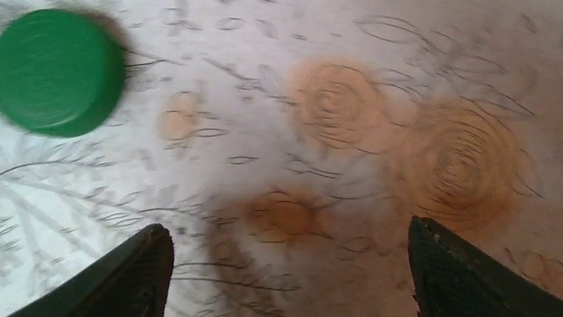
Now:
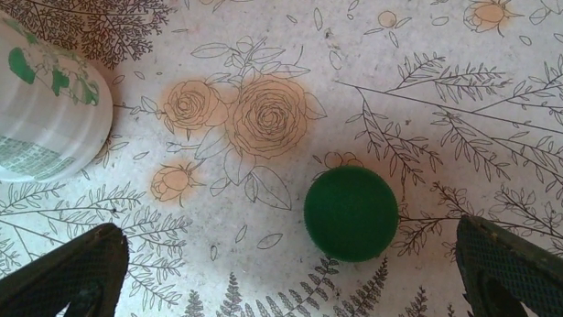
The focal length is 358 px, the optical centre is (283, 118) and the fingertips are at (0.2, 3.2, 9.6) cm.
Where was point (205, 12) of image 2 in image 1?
out of view
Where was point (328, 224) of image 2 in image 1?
out of view
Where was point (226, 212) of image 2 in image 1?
[355, 289]
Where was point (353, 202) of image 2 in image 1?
out of view
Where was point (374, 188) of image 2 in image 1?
out of view
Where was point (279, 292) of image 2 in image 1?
out of view
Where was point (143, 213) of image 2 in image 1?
[227, 249]
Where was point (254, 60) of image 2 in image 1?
[454, 71]
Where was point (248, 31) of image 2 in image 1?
[456, 19]
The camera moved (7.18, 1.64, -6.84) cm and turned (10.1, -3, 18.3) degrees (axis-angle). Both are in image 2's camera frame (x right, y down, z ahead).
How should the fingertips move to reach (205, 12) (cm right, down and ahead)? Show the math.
In image 1: out of view, so can't triangulate
Depth ≈ 19.4 cm
Right of the camera = (x − centre x) × depth ÷ focal length = (205 − 283) × 19.4 ÷ 358 = -4.2 cm
Down from the camera = (y − centre y) × depth ÷ focal length = (12 − 118) × 19.4 ÷ 358 = -5.7 cm
Offset = (right, down, depth) − fingertips = (-4.2, -5.7, 19.4) − (0.2, 3.2, 9.6) = (-4.4, -8.9, 9.8) cm
Between the fingers? no
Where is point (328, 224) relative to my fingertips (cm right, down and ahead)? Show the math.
In image 1: out of view, so can't triangulate
Depth ≈ 14.5 cm
Right of the camera = (x − centre x) × depth ÷ focal length = (328 − 283) × 14.5 ÷ 358 = 1.8 cm
Down from the camera = (y − centre y) × depth ÷ focal length = (224 − 118) × 14.5 ÷ 358 = 4.3 cm
Offset = (right, down, depth) − fingertips = (1.8, 4.3, 14.5) − (0.2, 3.2, 9.6) = (1.6, 1.1, 4.9) cm
Between the fingers? no
